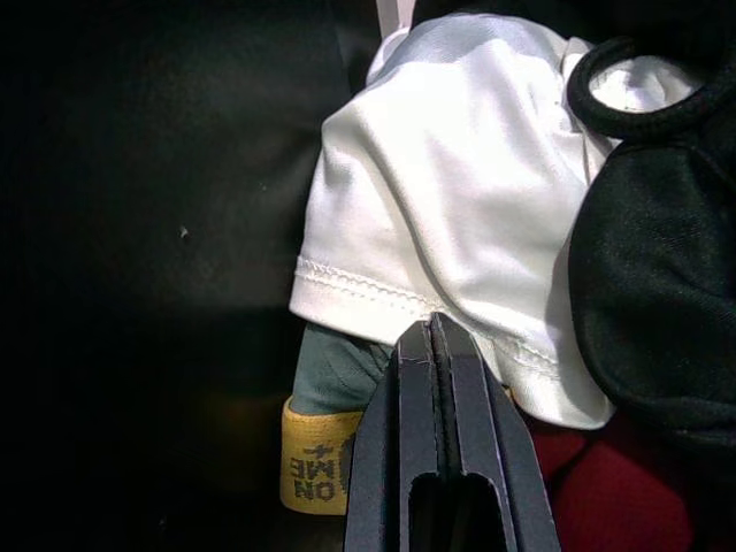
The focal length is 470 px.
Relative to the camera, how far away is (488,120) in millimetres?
123

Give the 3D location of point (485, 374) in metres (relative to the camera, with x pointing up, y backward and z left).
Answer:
(-0.017, -0.085, -0.020)

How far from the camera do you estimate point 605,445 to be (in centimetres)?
11.7

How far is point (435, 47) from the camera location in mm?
140

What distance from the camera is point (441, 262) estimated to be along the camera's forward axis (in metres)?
0.120

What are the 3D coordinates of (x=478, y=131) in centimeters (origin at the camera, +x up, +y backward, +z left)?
(3.9, -12.3, -2.8)

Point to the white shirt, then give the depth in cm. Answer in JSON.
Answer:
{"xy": [460, 196], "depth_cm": 12.0}

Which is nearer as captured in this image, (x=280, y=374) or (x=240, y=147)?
(x=240, y=147)

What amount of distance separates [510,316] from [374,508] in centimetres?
6.8

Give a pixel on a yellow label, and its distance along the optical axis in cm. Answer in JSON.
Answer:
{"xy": [313, 466], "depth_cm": 13.8}

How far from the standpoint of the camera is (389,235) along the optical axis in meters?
0.128

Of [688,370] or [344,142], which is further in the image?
[344,142]

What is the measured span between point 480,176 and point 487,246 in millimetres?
18

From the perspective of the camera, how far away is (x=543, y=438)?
0.123 m

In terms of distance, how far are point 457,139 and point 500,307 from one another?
45mm

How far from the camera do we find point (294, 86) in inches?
5.55

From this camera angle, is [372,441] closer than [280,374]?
Yes

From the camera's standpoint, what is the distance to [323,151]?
0.149 meters

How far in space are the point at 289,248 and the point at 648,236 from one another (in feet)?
0.307
